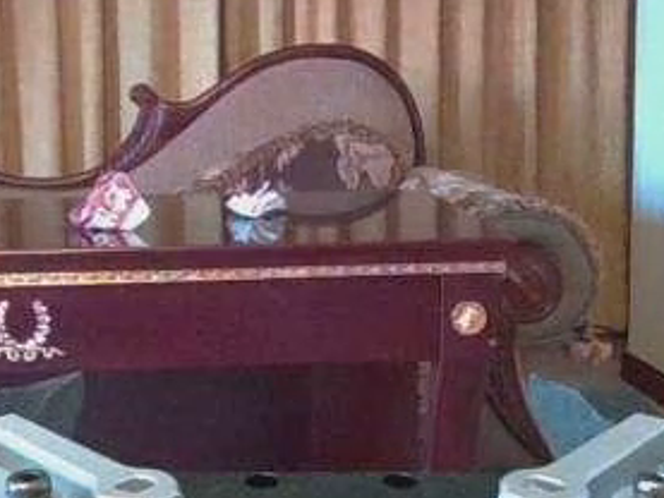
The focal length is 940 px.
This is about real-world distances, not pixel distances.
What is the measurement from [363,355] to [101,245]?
346 mm

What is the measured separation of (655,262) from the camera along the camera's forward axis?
2.93 m

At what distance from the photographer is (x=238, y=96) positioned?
8.778 feet

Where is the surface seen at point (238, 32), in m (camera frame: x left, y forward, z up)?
(0.323, 3.194, 0.753)

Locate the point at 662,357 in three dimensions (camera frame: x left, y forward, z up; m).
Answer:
(-0.982, 2.907, -0.320)

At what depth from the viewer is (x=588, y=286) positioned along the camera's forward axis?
1.99 metres

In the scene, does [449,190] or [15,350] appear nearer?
[15,350]

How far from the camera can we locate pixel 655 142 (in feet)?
9.46

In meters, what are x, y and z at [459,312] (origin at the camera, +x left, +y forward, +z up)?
(-0.154, 1.174, -0.076)

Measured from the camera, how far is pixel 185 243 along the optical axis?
113.3 cm

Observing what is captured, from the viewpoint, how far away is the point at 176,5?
3.14 m

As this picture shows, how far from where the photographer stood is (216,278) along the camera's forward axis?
1.12 meters

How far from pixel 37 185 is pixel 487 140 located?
1627mm

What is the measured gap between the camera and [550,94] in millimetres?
3415

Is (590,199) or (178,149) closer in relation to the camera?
(178,149)

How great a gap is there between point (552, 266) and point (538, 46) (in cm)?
162.2

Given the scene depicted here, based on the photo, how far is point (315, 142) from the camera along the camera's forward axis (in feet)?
8.11

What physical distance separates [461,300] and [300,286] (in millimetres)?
199

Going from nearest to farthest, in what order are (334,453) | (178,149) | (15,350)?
(15,350) < (334,453) < (178,149)

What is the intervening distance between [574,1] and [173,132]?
1.59m

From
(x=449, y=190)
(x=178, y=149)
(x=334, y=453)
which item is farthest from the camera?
(x=178, y=149)

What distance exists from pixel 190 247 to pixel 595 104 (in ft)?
8.66

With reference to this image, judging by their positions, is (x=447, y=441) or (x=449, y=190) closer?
(x=447, y=441)
